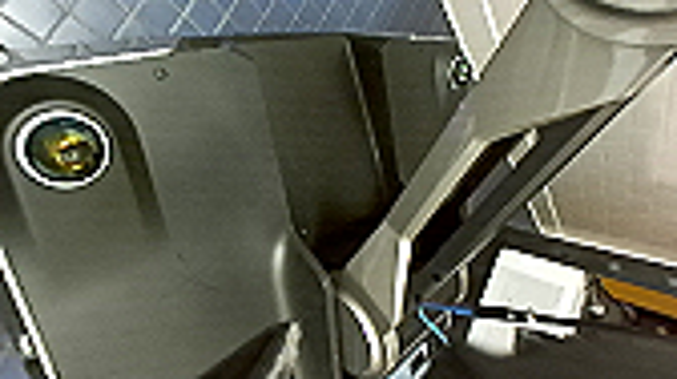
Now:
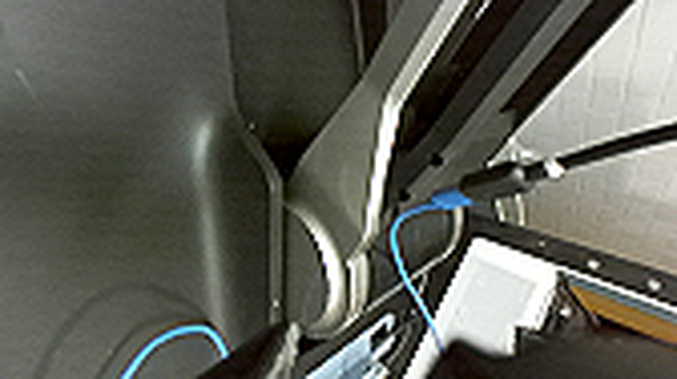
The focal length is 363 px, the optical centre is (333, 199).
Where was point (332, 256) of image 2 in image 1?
[372, 332]
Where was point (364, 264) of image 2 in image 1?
[394, 335]
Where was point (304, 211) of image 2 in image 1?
[348, 297]
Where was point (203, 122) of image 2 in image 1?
[274, 247]
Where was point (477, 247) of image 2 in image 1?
[503, 257]
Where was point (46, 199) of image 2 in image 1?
[194, 321]
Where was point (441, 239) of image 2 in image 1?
[452, 295]
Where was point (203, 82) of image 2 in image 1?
[272, 221]
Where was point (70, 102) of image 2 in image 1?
[201, 262]
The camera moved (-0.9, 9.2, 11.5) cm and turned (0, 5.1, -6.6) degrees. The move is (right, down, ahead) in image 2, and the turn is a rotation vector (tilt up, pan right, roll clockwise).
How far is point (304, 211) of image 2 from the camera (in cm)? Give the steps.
Match in image 1: (348, 297)
Lens distortion: small
Without the rotation = (348, 297) rotated by (0, -5.1, 6.6) degrees = (304, 296)
Parallax in y = 296 - 211 = 85 px
Pixels from centre = 296 - 199 = 97 px
Depth = (focal length · move down - pixels from centre · move ahead) / parallax = (363 · 9.2 - 97 · 11.5) / 85 = (3339.6 - 1115.5) / 85 = 2224.1 / 85 = 26.2 cm
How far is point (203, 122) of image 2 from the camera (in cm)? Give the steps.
Match in image 1: (274, 247)
Lens distortion: small
Without the rotation = (274, 247) rotated by (0, -5.1, 6.6) degrees = (235, 239)
Parallax in y = 239 - 122 = 117 px
Pixels from centre = 239 - 199 = 40 px
Depth = (focal length · move down - pixels from centre · move ahead) / parallax = (363 · 9.2 - 40 · 11.5) / 117 = (3339.6 - 460) / 117 = 2879.6 / 117 = 24.6 cm
